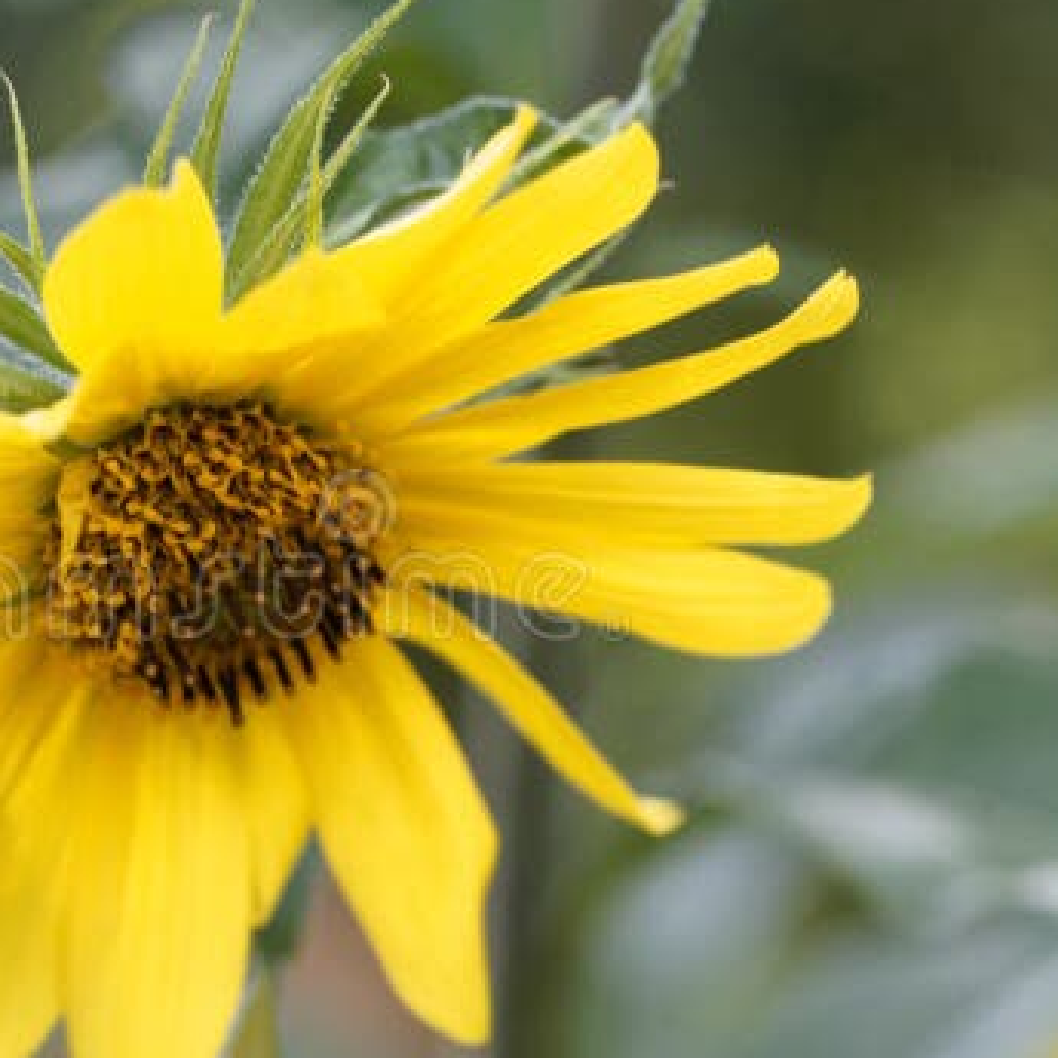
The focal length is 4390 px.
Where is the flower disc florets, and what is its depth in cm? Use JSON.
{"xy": [216, 553], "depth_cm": 31.2}
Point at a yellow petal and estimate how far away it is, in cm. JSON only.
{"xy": [645, 501], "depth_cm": 30.0}
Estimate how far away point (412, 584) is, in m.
0.309
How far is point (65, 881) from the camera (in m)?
0.298
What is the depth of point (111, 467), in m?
0.307
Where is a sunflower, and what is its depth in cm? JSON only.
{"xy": [265, 608], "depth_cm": 31.5}
